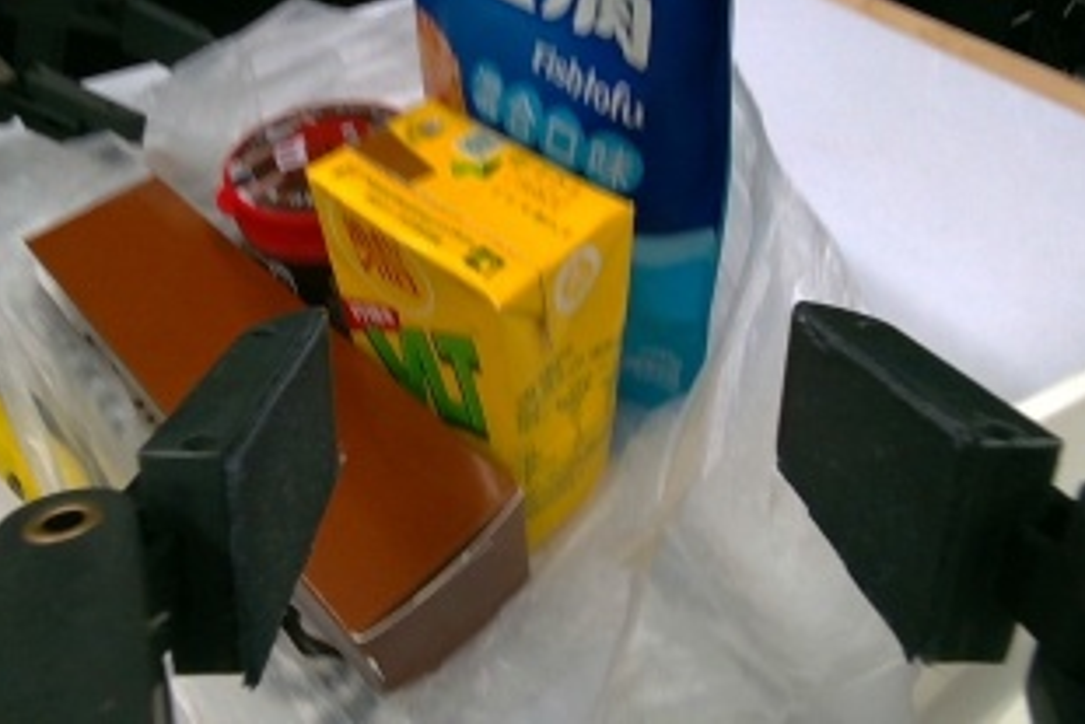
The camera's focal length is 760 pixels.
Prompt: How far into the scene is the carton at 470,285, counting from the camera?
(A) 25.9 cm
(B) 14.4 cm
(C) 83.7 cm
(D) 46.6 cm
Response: (B)

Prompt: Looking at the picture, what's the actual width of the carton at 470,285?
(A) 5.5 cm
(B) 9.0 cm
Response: (B)

